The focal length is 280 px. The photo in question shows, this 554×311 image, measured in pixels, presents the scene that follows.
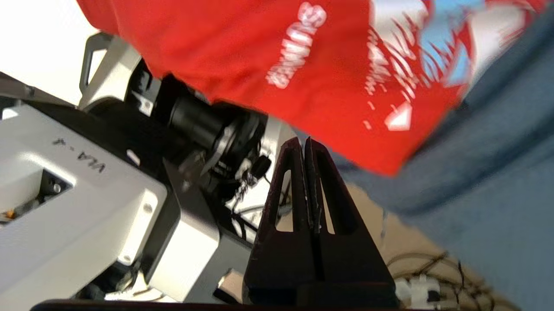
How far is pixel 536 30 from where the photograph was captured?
5.88 inches

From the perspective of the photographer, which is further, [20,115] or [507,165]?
[20,115]

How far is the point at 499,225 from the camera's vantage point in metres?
0.210

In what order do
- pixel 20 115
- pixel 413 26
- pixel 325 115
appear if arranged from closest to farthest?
1. pixel 413 26
2. pixel 325 115
3. pixel 20 115

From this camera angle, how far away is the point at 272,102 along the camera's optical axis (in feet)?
0.569

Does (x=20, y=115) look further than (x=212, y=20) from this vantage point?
Yes

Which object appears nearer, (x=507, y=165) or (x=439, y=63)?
(x=439, y=63)

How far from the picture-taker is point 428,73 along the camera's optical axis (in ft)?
0.436

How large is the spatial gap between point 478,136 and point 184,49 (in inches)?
7.49

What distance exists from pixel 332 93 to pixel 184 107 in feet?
1.972

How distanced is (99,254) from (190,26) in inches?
10.98

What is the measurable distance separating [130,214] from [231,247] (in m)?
0.121

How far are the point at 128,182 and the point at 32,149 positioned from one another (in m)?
0.098

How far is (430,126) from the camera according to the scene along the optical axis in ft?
0.513

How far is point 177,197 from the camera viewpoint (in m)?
0.335

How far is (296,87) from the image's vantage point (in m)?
0.162

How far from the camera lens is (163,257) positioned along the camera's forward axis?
34.8cm

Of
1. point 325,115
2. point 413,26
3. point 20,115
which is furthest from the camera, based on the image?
point 20,115

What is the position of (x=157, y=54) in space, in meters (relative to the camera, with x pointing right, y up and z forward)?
(-0.073, 0.064, 0.170)

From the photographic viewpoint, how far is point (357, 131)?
6.59 inches

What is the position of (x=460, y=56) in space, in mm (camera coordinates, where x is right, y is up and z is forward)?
(85, 48, 129)

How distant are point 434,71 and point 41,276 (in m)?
0.310

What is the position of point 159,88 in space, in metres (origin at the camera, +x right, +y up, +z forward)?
(-0.285, 0.171, 0.679)
